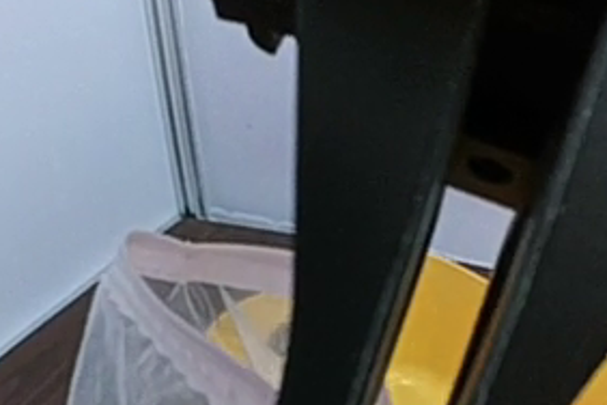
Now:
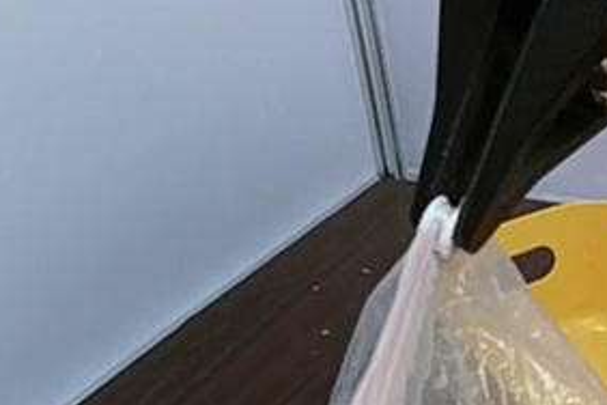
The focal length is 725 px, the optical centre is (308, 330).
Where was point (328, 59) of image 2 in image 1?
[128, 93]
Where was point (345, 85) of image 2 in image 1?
[146, 121]
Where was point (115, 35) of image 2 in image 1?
out of view
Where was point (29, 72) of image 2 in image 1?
out of view
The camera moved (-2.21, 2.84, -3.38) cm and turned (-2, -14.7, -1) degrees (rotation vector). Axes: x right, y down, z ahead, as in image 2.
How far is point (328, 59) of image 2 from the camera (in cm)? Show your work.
In image 1: (128, 93)
Lens distortion: too large to triangulate
Estimated depth ≈ 89.4 cm
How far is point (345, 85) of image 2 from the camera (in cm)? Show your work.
In image 1: (146, 121)
Lens distortion: too large to triangulate
Estimated depth ≈ 93.0 cm
